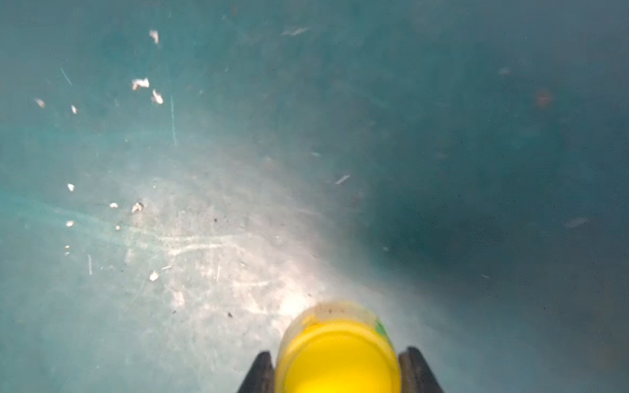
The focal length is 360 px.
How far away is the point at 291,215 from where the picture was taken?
16.7 centimetres

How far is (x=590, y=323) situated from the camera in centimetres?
15.4

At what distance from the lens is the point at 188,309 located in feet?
0.579

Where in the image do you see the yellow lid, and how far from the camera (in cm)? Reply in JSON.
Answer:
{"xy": [338, 386], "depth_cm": 8.9}

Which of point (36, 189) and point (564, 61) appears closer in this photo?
point (564, 61)

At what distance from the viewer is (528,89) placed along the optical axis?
0.151m

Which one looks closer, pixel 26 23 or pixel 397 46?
pixel 397 46

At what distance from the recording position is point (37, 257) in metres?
0.185

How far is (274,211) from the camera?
168mm

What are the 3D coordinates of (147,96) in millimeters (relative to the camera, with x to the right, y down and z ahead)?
(-79, -45, 173)

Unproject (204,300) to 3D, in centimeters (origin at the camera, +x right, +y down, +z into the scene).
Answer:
(-5.1, 4.5, 17.5)

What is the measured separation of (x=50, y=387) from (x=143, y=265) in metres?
0.074

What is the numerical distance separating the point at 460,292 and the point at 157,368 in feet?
0.476

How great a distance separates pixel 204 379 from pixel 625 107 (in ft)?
0.721

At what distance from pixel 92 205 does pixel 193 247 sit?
53 millimetres

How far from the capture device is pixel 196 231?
6.84 inches

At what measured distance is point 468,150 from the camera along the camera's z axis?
15.6 cm
